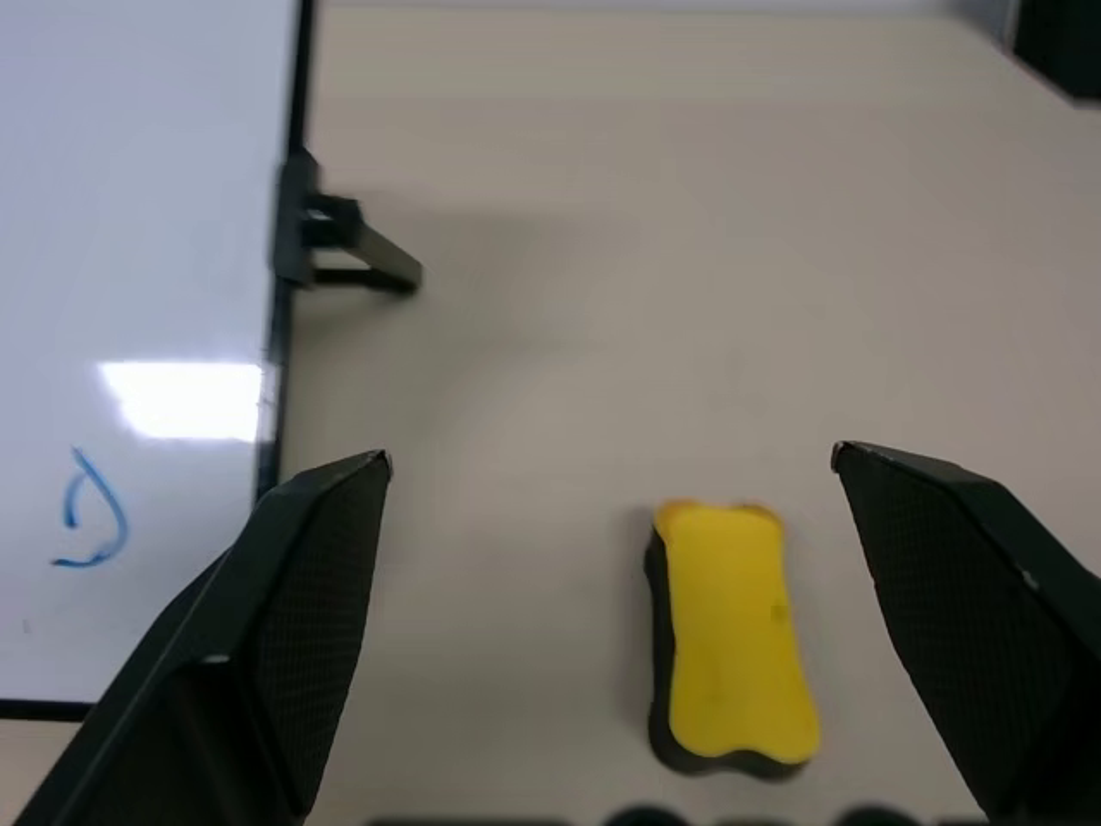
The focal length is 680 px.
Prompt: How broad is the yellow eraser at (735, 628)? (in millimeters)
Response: Maybe 43 millimeters.

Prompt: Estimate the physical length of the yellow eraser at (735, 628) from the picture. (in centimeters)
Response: Maybe 7.8 centimeters.

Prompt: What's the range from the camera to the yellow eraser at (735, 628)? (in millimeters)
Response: The depth is 201 millimeters.

